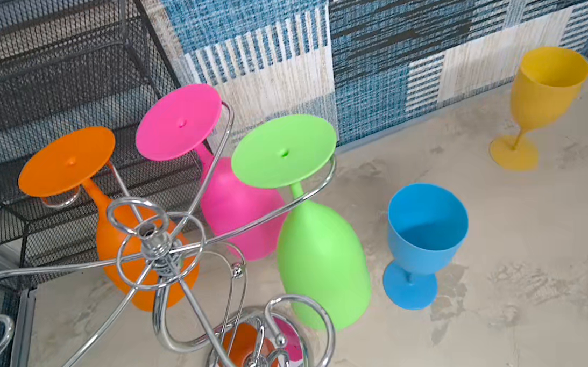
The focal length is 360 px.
Which is at less depth: pixel x=236, y=86 or pixel x=372, y=360?
Options: pixel x=372, y=360 | pixel x=236, y=86
Answer:
pixel x=372, y=360
depth from camera for pixel x=480, y=256
Options: 53 cm | 94 cm | 17 cm | 30 cm
Answer:
53 cm
is pixel x=85, y=110 behind pixel x=445, y=240 depth-wise
Options: Yes | No
Answer:
Yes
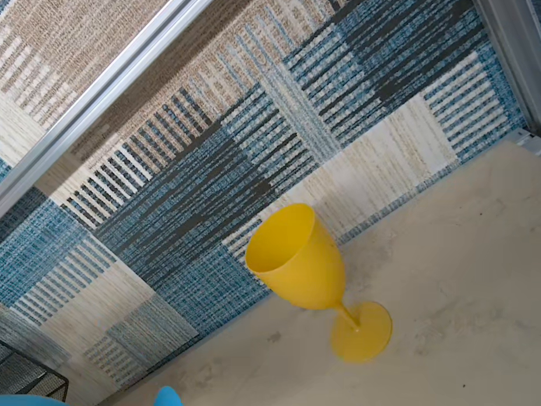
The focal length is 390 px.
Which is at less depth: pixel x=403, y=199 or pixel x=344, y=350?
Options: pixel x=403, y=199 | pixel x=344, y=350
Answer:
pixel x=344, y=350
depth from camera for pixel x=425, y=259
Options: 100 cm | 51 cm | 26 cm | 195 cm
Answer:
51 cm
is pixel x=504, y=7 behind pixel x=135, y=263 depth-wise
Options: Yes | No
Answer:
No
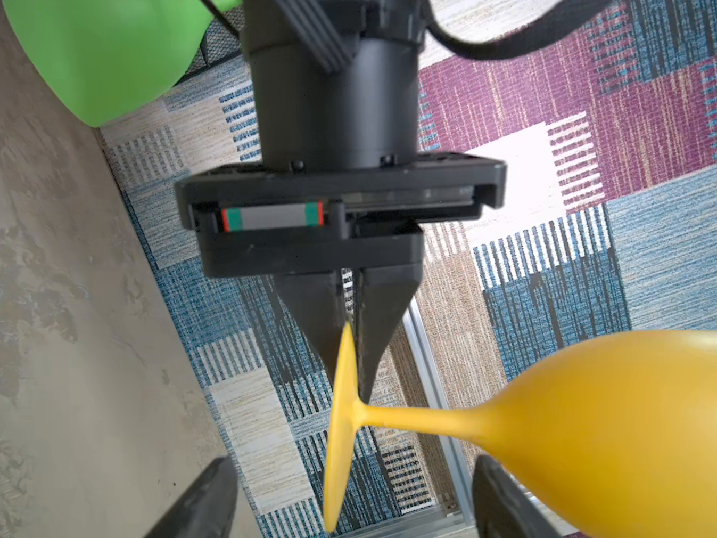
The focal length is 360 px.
Which is at less depth: pixel x=167, y=168 or pixel x=212, y=514?
Options: pixel x=167, y=168 | pixel x=212, y=514
Answer:
pixel x=212, y=514
depth from camera for pixel x=427, y=88
Options: 247 cm | 56 cm | 27 cm | 118 cm
Answer:
56 cm
is pixel x=96, y=53 behind pixel x=365, y=124 depth-wise
Options: No | Yes
Answer:
Yes
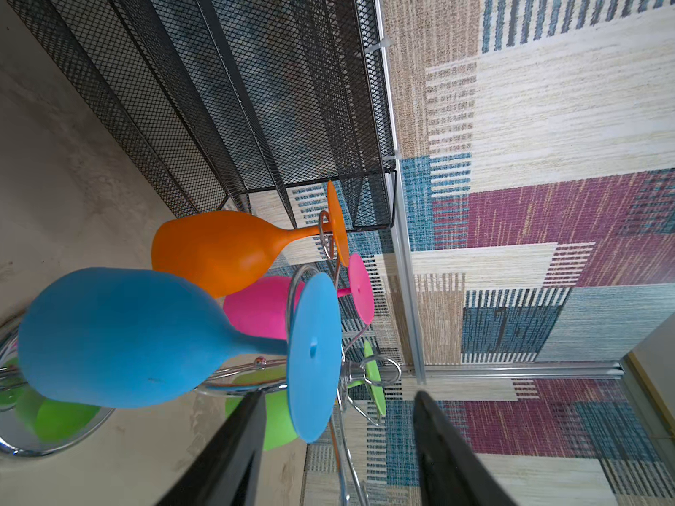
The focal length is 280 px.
Which is at less depth: pixel x=622, y=254 or pixel x=224, y=120?
Options: pixel x=224, y=120 | pixel x=622, y=254
Answer:
pixel x=224, y=120
depth from camera for pixel x=74, y=173
Options: 54 cm | 35 cm
Answer:
35 cm
is pixel x=454, y=320 behind pixel x=282, y=145 depth-wise
Options: Yes | No
Answer:
Yes
